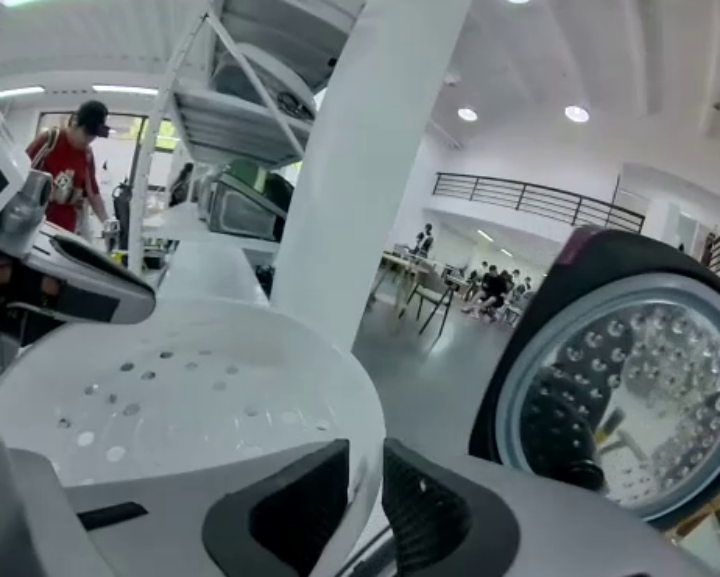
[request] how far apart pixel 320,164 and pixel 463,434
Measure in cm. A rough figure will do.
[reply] approx. 167 cm
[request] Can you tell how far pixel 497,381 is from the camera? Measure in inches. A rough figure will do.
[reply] approx. 6 in
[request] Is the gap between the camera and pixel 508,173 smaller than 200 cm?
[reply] no
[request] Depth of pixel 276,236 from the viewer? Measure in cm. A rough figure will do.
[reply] approx. 81 cm
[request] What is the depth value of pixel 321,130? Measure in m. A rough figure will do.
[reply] approx. 0.61 m
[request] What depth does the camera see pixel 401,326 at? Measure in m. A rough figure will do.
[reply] approx. 2.80 m
